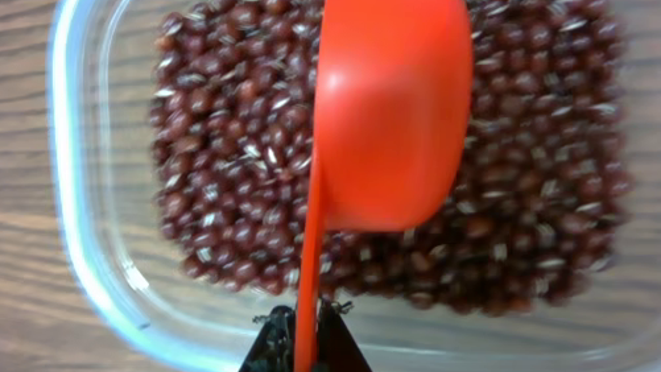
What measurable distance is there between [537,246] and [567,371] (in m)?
0.07

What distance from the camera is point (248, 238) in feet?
0.42

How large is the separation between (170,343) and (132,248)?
1.84 inches

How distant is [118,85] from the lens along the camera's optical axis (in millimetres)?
182

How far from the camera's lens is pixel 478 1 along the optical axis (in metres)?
0.12

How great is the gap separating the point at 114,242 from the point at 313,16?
140mm

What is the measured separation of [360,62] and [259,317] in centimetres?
12.8

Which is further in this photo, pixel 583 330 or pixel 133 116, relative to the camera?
pixel 133 116

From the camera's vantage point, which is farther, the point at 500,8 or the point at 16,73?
the point at 16,73

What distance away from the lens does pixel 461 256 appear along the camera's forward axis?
123mm

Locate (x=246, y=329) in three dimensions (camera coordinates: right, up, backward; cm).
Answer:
(-3.7, -6.2, -18.6)

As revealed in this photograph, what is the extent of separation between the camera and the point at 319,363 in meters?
0.07

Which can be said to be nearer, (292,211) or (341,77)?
(341,77)

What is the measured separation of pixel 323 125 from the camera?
3.50 inches

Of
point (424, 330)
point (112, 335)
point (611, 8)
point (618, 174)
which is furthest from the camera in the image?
point (112, 335)

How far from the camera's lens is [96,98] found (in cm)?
18.5

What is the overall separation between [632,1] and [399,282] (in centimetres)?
12.1

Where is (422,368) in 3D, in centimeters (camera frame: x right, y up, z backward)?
(3.7, -7.3, -17.3)

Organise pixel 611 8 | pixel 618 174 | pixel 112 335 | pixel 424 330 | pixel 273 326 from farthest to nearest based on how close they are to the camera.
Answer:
pixel 112 335 → pixel 424 330 → pixel 611 8 → pixel 618 174 → pixel 273 326

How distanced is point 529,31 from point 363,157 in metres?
0.07

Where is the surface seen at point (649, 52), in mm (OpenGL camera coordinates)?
(106, 45, -144)

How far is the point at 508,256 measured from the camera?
4.74 inches

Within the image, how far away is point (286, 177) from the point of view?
0.407 feet
